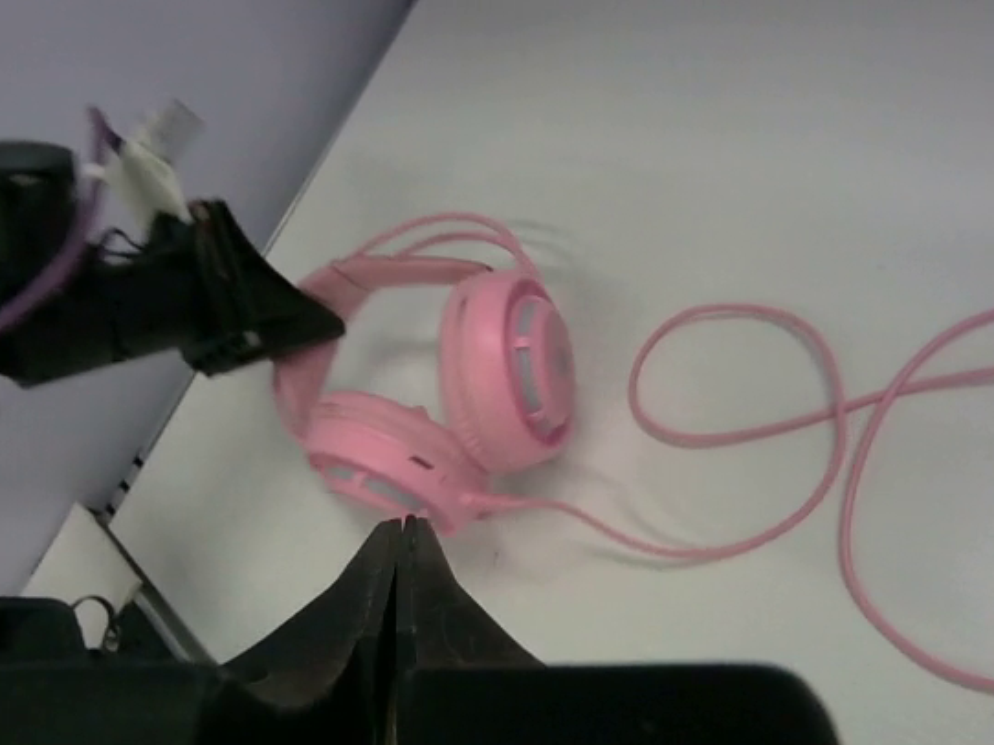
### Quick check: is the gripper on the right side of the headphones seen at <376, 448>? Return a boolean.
True

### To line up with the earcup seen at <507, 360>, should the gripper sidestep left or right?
Right.

